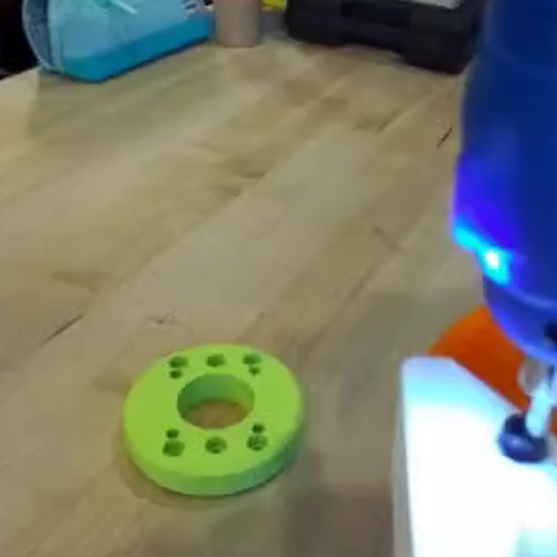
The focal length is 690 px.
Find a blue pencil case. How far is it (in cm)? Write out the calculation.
Pixel: (115, 14)
Edges: (28, 36), (201, 0)
Size in the image = sqrt((201 - 28)**2 + (36 - 0)**2) = 177 px
Physical size ~ 19.8 cm
Depth = focal length * physical size / size in the image = 690 * 19.8 / 177 = 77.2 cm
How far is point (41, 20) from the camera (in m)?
0.70
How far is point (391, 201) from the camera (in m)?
0.57
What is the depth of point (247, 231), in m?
0.52
